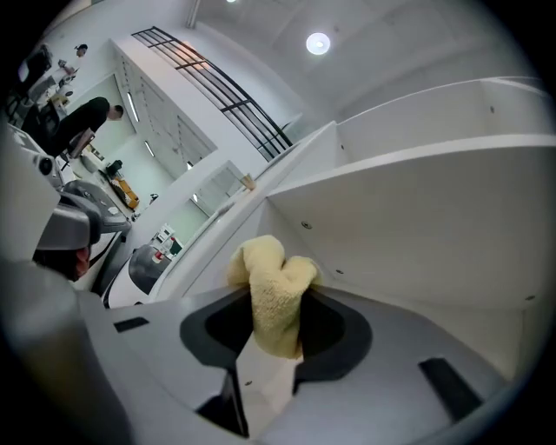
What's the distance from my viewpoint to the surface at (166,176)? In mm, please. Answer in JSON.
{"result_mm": 4343}

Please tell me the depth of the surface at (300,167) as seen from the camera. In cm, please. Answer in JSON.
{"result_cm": 21}

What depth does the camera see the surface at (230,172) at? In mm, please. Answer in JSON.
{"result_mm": 1815}

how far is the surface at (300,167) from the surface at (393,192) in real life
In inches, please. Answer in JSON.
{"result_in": 6}

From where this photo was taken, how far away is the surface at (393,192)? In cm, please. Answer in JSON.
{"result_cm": 7}

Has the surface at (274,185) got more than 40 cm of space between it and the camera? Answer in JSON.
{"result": false}

